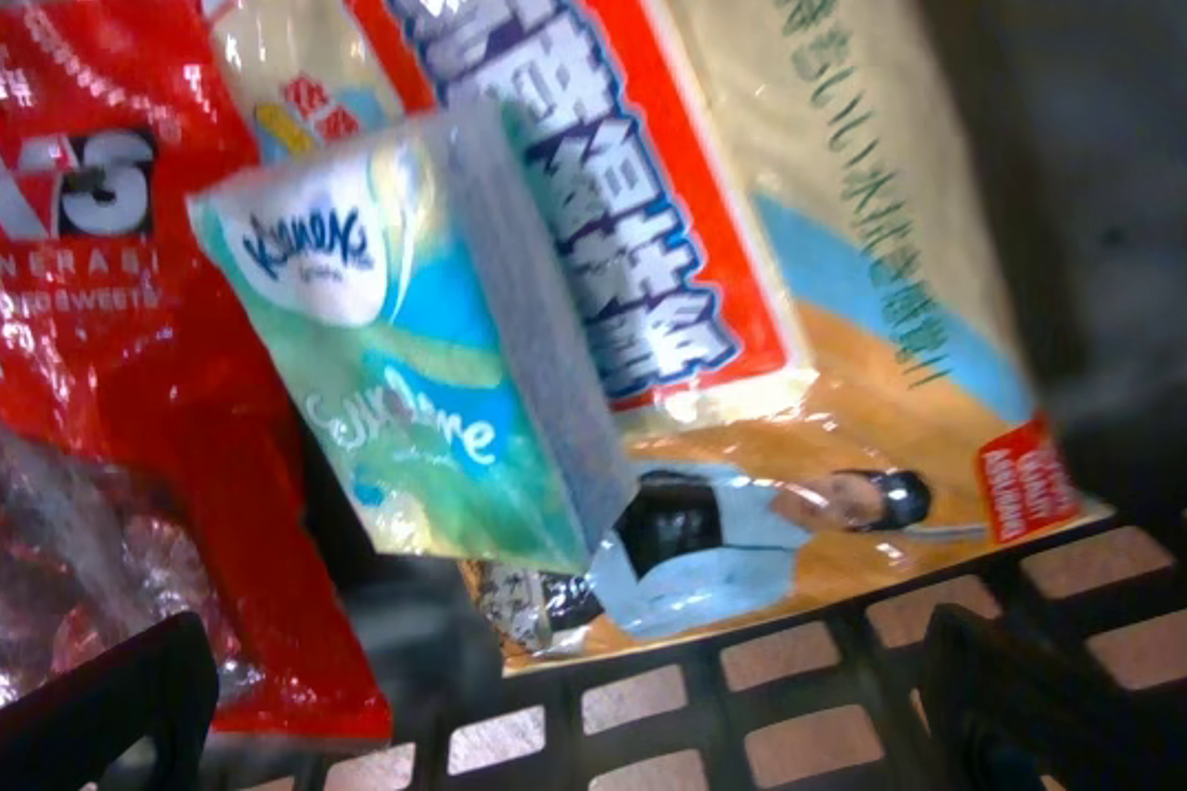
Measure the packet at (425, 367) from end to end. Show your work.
True size ≈ 7.4 cm
Opposite edges: (336, 146), (503, 559)
Size in the image = √((503 − 336)² + (559 − 146)²) = 445 px
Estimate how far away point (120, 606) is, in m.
0.152
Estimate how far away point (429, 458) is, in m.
0.124
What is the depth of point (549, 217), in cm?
12.3
